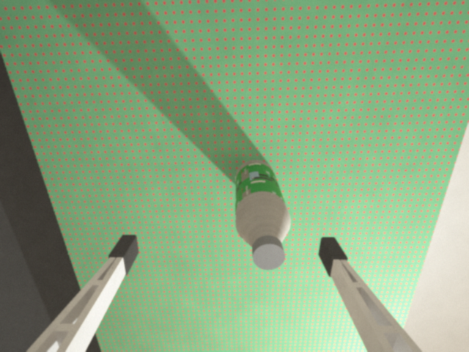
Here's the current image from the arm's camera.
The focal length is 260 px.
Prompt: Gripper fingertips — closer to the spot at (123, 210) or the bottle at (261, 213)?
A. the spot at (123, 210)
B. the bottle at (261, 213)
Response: B

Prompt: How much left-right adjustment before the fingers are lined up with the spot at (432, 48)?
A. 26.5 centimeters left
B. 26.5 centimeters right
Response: B

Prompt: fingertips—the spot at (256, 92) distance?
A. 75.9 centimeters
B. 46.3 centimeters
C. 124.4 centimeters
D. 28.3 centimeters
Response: D

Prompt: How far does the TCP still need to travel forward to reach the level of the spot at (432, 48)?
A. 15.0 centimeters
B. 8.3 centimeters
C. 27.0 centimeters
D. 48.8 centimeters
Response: C

